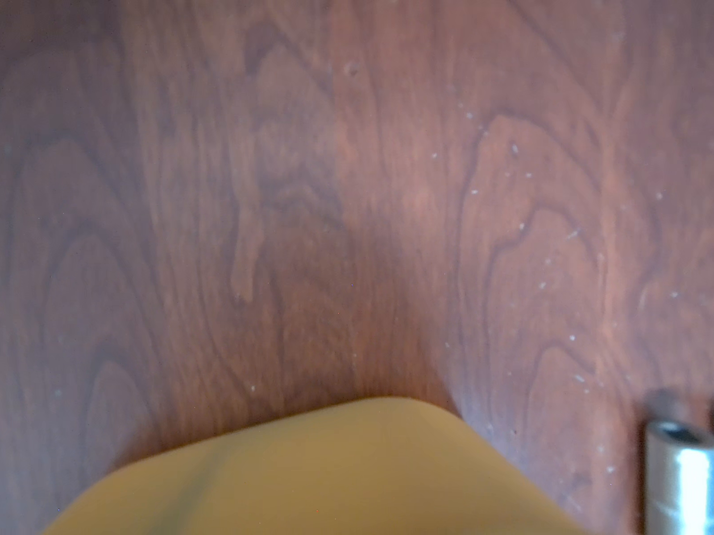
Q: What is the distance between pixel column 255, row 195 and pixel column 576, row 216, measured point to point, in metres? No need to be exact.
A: The distance is about 0.11 m.
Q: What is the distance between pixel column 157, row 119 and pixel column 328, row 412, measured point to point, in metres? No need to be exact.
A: The distance is about 0.10 m.
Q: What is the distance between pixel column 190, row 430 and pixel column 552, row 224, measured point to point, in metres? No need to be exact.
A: The distance is about 0.14 m.
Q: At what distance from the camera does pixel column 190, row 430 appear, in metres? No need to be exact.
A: Roughly 0.09 m from the viewpoint.
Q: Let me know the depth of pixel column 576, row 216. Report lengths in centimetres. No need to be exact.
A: Pixel column 576, row 216 sits about 11 cm away.
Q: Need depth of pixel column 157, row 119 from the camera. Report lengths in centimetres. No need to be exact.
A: 8 cm or so.
